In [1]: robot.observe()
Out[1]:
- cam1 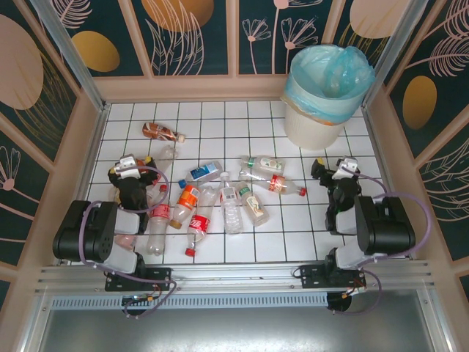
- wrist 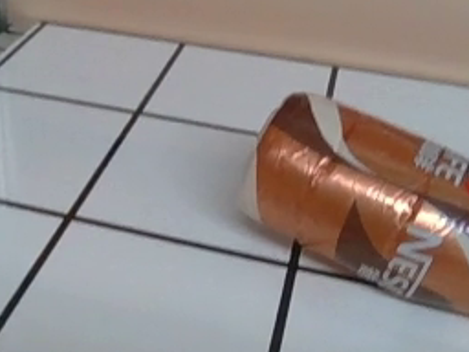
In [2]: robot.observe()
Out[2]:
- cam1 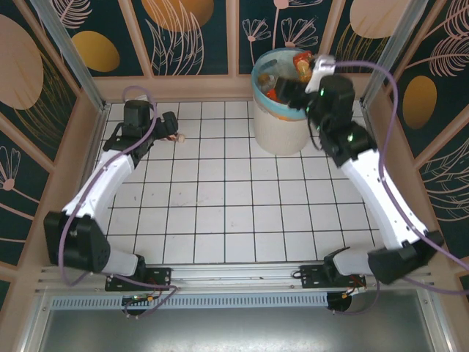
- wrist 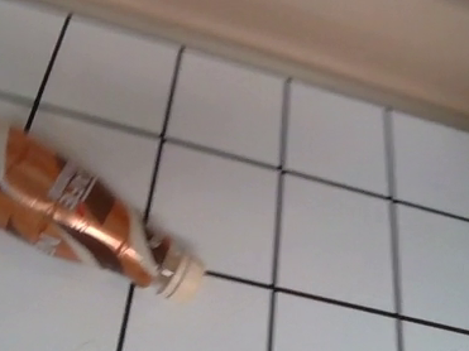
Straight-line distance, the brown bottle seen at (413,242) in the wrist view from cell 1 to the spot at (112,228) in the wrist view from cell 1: 125 mm.
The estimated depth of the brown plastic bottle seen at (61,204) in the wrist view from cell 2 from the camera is 280 mm.
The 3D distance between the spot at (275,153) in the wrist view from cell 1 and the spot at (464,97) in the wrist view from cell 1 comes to 210 mm.
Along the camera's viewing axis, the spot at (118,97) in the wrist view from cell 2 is 394 mm out.
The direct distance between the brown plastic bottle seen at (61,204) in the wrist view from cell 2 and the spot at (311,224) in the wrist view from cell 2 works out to 199 mm.
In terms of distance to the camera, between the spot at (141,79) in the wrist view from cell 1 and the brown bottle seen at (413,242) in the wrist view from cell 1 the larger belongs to the spot at (141,79) in the wrist view from cell 1.
